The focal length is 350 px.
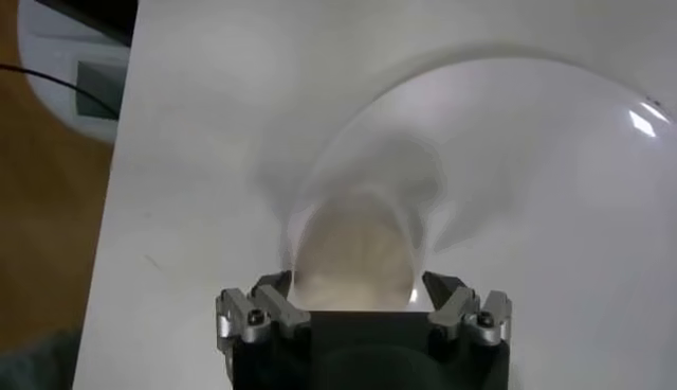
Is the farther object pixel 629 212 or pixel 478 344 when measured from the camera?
pixel 629 212

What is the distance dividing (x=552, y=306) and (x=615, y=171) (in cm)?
10.7

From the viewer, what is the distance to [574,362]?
9.85 inches

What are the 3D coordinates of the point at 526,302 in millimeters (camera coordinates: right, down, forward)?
(135, 78, 252)

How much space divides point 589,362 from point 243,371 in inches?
10.03

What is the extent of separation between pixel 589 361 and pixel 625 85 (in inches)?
8.09

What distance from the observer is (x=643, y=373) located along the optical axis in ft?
0.814

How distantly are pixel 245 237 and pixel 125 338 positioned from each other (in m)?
0.119

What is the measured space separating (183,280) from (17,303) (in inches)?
47.49

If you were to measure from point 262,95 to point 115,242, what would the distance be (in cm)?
15.7

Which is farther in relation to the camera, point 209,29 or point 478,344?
point 209,29

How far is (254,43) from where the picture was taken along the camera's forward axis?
0.265 meters

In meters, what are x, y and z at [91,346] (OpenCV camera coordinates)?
(-0.190, 0.113, 0.259)

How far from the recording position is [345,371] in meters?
0.123

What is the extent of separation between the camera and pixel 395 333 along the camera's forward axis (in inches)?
5.83

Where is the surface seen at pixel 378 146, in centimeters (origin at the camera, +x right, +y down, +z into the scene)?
(2.5, -3.5, 24.4)

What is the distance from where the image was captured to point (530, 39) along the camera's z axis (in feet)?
0.851

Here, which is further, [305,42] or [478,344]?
[305,42]

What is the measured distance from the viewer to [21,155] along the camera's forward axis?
41.10 inches

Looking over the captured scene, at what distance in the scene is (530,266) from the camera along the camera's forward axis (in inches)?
9.94

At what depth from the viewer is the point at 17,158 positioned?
1.044 metres
